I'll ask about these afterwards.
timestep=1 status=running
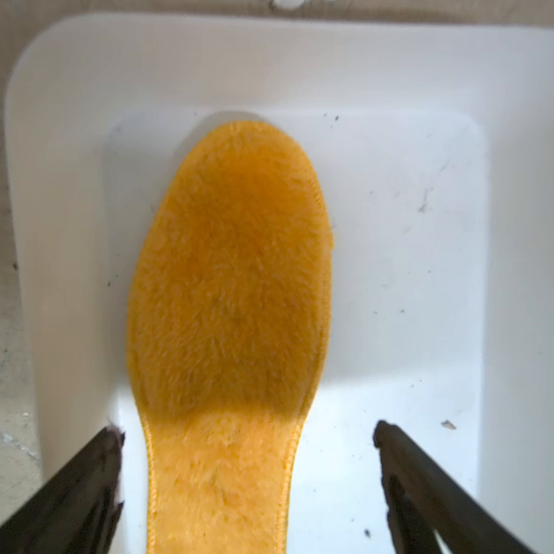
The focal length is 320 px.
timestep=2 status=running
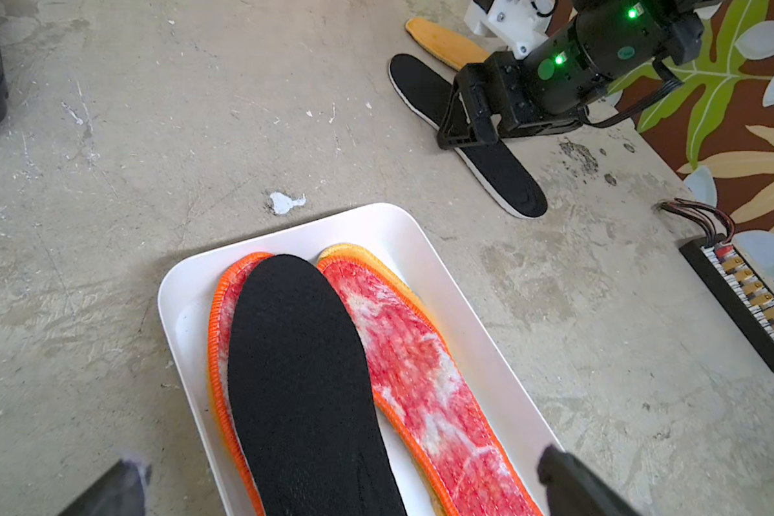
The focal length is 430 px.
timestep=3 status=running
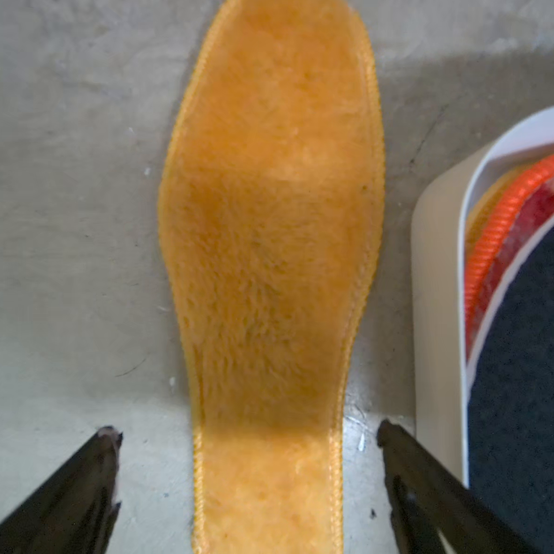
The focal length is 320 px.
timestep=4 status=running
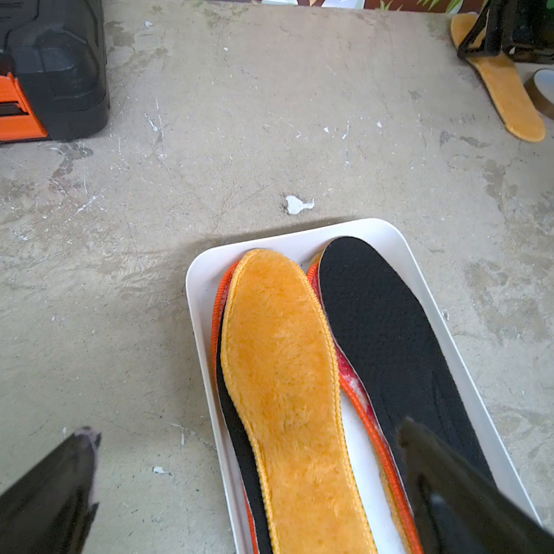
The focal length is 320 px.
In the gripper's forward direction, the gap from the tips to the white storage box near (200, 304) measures 15.1 centimeters.
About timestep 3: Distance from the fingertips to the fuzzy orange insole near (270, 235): 6.4 centimeters.
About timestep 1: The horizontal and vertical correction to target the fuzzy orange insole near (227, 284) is 1.1 centimeters left and 2.9 centimeters up.
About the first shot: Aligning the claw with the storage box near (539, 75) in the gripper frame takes 9.9 centimeters right and 9.5 centimeters up.
